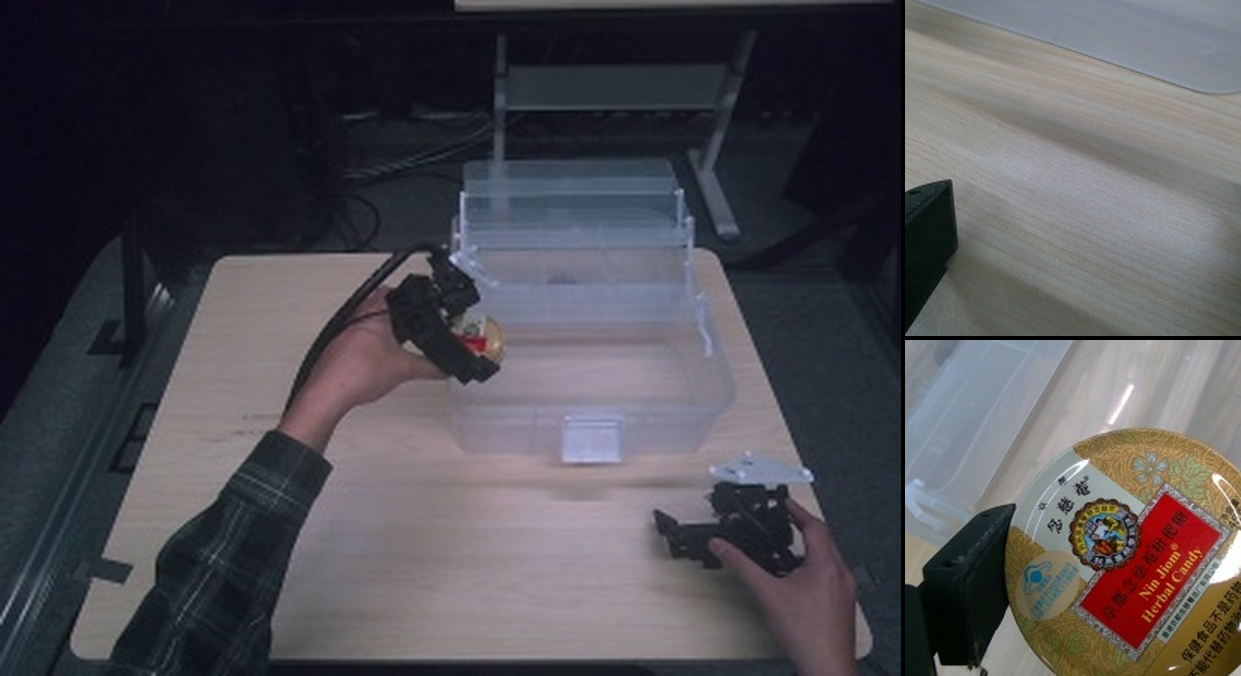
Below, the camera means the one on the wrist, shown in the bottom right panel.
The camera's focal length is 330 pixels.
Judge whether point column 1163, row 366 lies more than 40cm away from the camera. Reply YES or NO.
NO.

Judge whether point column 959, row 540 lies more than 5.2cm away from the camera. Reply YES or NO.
YES.

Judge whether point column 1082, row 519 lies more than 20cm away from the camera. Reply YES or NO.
NO.

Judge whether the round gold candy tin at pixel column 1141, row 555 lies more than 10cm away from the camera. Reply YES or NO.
NO.

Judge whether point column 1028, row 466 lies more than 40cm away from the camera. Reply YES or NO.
NO.

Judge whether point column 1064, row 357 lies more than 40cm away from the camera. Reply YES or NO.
NO.

